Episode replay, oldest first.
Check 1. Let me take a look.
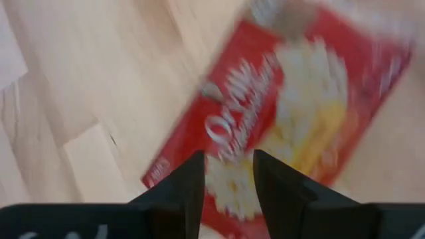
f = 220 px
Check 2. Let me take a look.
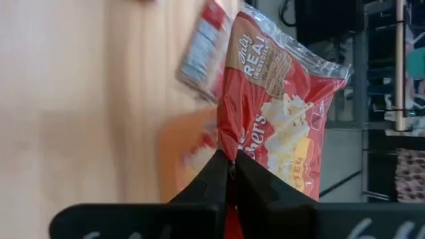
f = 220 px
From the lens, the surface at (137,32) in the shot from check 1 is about 7 inches away.
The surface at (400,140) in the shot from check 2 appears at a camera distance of 123 inches.
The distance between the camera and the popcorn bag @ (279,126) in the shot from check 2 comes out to 5 inches.
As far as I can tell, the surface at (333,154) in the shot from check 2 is 113 inches from the camera.
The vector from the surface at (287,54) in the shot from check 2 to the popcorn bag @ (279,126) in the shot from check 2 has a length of 2 inches.
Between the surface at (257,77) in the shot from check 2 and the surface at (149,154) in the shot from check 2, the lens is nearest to the surface at (257,77) in the shot from check 2.
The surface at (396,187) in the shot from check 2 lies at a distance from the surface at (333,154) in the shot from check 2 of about 51 inches.
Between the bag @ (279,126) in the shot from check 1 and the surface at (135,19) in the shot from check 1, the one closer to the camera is the bag @ (279,126) in the shot from check 1.
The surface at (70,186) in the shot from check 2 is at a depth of 9 inches.
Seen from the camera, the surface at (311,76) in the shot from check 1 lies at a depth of 5 inches.
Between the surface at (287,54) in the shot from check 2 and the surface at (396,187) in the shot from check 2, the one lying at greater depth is the surface at (396,187) in the shot from check 2.
